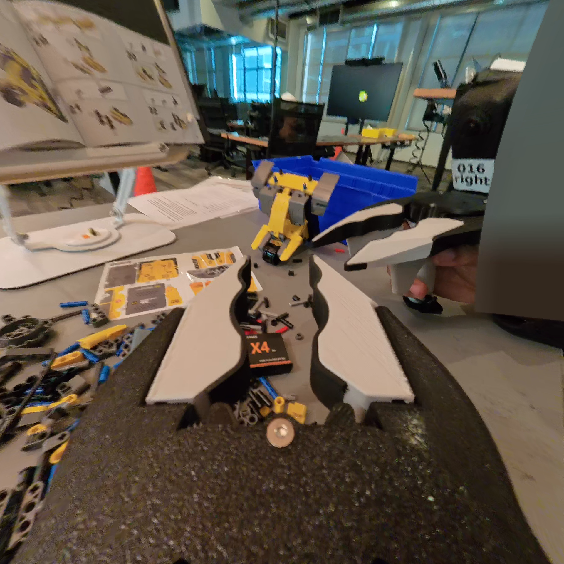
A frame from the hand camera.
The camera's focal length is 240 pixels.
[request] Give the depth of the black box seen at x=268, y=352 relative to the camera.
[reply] 21.7 cm
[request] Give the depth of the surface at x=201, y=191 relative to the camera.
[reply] 63.7 cm
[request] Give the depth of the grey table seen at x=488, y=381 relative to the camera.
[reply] 22.4 cm
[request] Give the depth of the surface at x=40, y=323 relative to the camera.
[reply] 22.3 cm
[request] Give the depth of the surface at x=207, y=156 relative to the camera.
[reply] 399.4 cm
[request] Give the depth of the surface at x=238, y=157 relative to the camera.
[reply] 479.5 cm
